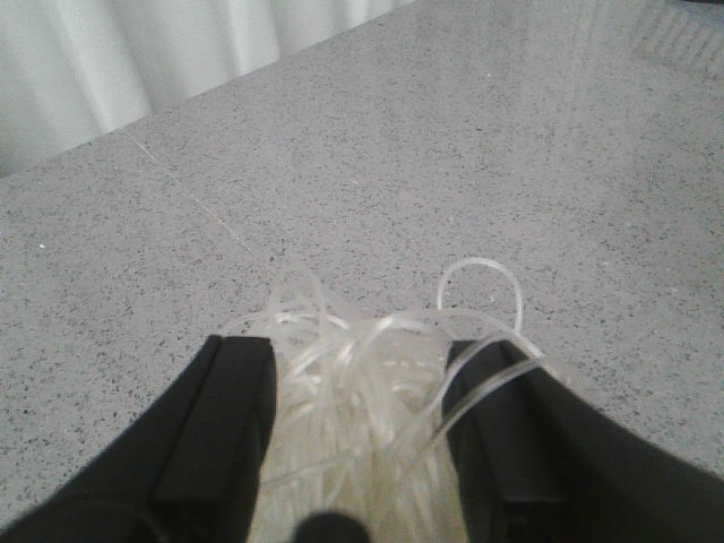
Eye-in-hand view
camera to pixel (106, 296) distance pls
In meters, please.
0.324 m
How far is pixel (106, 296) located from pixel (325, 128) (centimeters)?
20.6 cm
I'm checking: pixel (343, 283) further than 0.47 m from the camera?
no
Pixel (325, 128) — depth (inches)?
17.3 in
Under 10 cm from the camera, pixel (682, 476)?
yes
